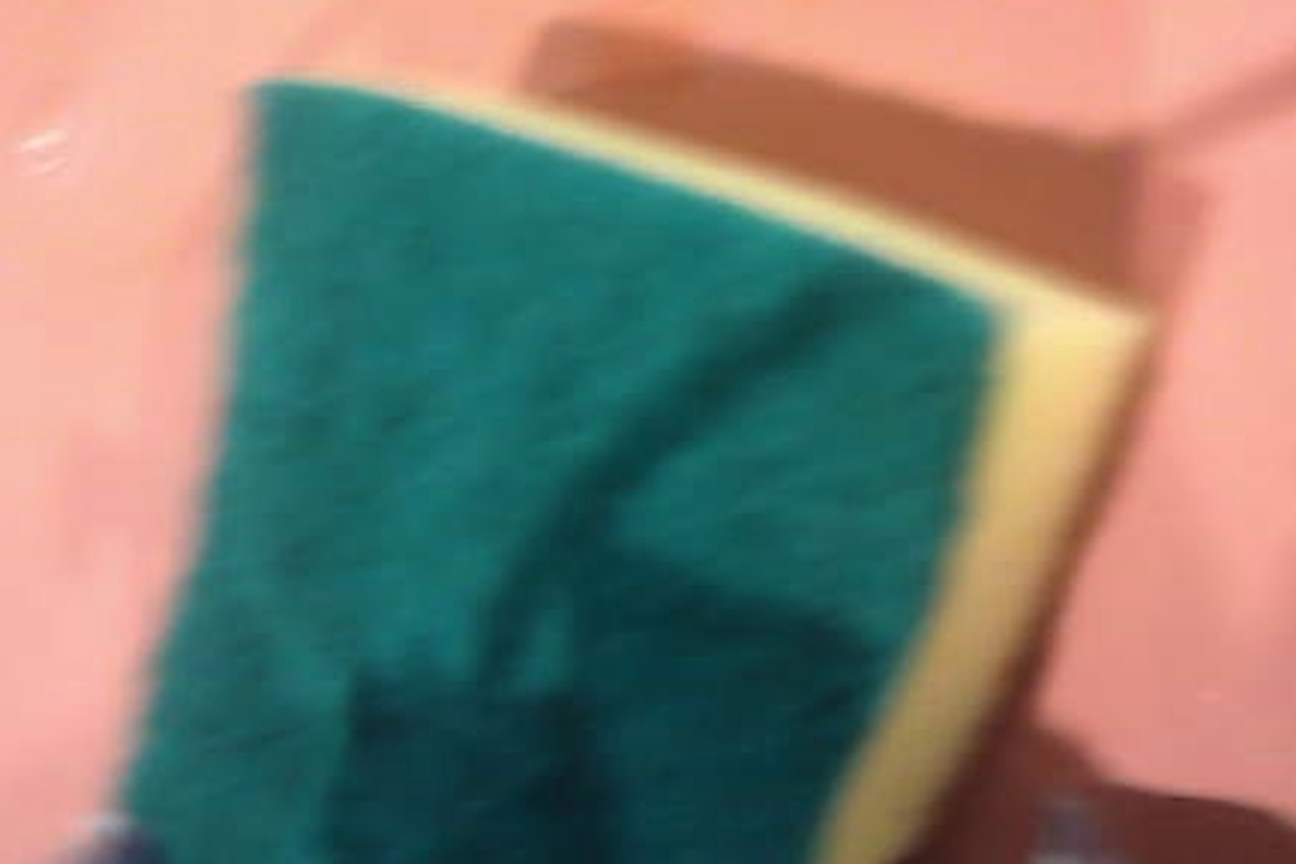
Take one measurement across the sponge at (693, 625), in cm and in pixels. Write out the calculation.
Physical span ~ 6.7 cm
Edges: (209, 532), (996, 683)
Span in pixels = sqrt((996 - 209)**2 + (683 - 532)**2) = 801 px
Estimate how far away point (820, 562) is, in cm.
9.2
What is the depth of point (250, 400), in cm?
11.6
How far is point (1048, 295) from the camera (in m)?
0.100
